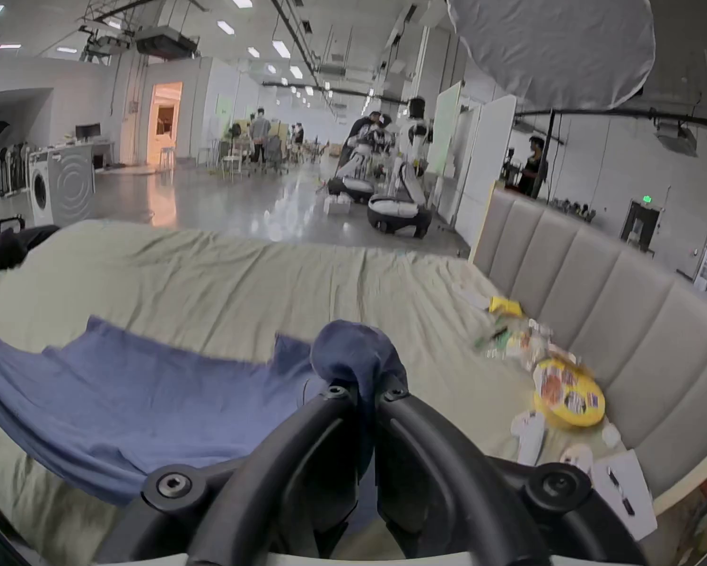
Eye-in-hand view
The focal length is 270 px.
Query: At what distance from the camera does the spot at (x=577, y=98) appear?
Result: The spot at (x=577, y=98) is at a depth of 24.2 inches.
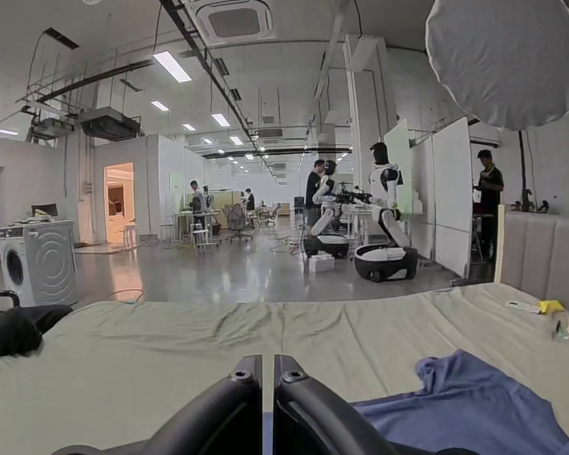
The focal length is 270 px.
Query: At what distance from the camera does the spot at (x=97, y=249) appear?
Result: The spot at (x=97, y=249) is at a depth of 211.5 inches.
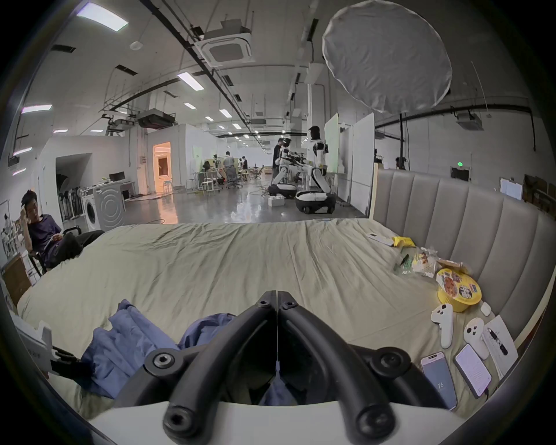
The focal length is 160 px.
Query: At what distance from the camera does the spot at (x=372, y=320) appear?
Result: The spot at (x=372, y=320) is at a depth of 11.9 inches.
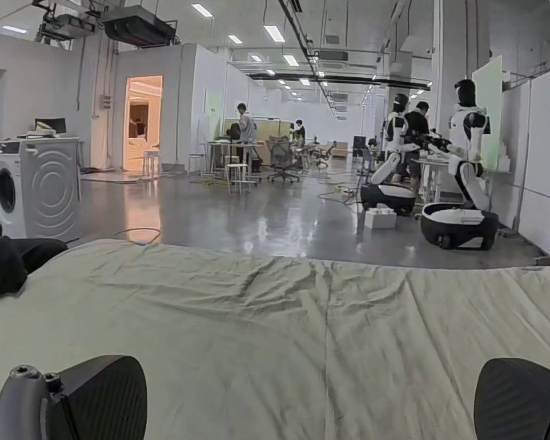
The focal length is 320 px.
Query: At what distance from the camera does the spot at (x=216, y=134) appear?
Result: The spot at (x=216, y=134) is at a depth of 286.3 inches.
